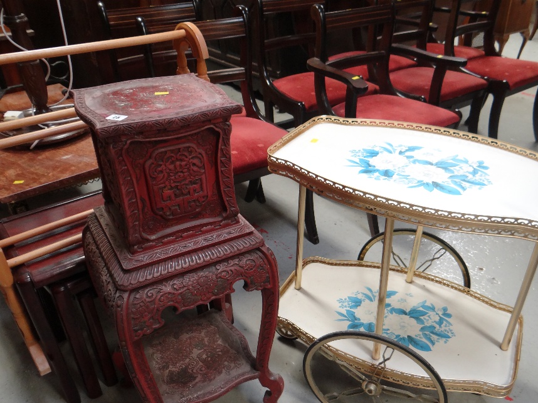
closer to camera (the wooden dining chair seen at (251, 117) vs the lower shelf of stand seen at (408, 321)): lower shelf of stand
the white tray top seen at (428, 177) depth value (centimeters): 139.4
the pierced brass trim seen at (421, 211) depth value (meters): 1.262
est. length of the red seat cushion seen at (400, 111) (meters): 0.412
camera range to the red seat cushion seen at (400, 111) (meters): 2.110
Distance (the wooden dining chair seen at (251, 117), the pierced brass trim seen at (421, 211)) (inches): 38.2
